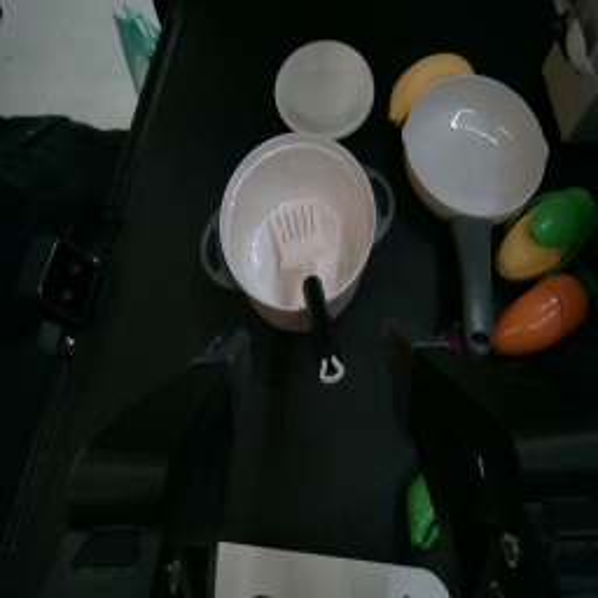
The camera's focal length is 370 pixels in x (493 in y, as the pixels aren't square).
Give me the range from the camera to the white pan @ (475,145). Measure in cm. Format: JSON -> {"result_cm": 35.1}
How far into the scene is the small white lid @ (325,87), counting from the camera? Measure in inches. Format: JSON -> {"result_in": 15.6}
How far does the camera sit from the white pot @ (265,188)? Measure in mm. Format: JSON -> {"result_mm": 313}
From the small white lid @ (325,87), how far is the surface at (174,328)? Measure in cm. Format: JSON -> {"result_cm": 24.8}
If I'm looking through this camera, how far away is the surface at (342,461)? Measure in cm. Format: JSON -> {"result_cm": 27.5}
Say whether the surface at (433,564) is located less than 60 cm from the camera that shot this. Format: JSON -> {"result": true}
